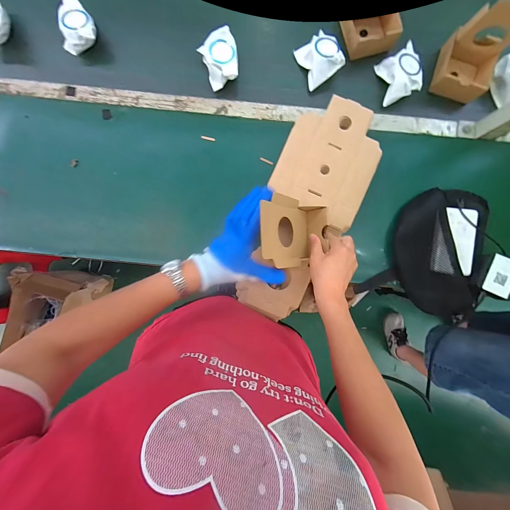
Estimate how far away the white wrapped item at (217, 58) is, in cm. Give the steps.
Edge pixels: (213, 31), (232, 80)
Real size ≈ 11.8 cm
Size in the image = √((232 − 213)² + (80 − 31)²) = 53 px
Focal length ≈ 240 px
Depth = focal length × real size ÷ size in the image = 240 × 11.8 ÷ 53 = 53.4 cm
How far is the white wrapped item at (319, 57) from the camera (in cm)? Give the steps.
Edge pixels: (307, 87), (345, 57)
Real size ≈ 10.9 cm
Size in the image = √((345 − 307)² + (87 − 57)²) = 48 px
Depth = focal length × real size ÷ size in the image = 240 × 10.9 ÷ 48 = 54.5 cm
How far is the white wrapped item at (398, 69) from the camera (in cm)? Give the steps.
Edge pixels: (411, 40), (384, 107)
Real size ≈ 16.3 cm
Size in the image = √((411 − 384)² + (107 − 40)²) = 72 px
Depth = focal length × real size ÷ size in the image = 240 × 16.3 ÷ 72 = 54.3 cm
